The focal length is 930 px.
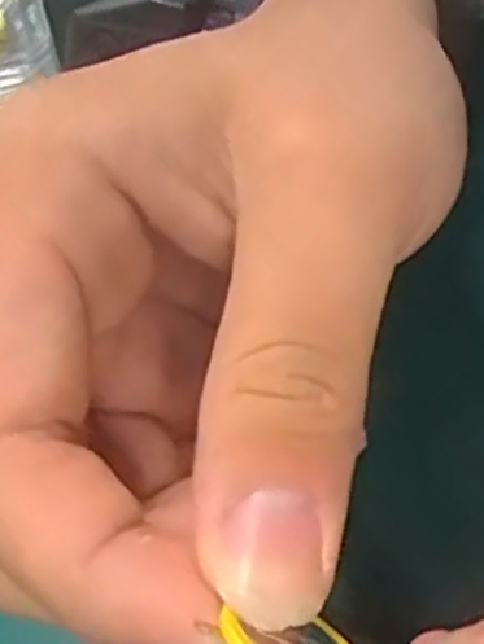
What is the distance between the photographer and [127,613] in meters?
0.126

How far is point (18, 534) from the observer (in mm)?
129

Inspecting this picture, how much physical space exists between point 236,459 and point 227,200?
0.142 ft

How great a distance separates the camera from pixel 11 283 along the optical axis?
13.6 cm

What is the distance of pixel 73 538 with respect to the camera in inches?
5.05

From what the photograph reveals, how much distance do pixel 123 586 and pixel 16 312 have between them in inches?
1.58

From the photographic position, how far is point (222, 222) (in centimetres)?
15.1

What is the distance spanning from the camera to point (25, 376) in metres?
0.133

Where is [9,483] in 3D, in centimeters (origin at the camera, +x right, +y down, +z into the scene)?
(-3.1, 2.1, 13.0)

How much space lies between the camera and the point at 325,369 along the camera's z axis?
0.439 ft

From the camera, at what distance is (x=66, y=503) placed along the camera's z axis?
130mm

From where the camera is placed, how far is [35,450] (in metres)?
0.132

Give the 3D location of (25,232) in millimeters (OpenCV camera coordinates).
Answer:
(-32, -13, 139)

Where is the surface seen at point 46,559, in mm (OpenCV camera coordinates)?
(-26, 31, 128)

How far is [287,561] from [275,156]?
0.191 feet
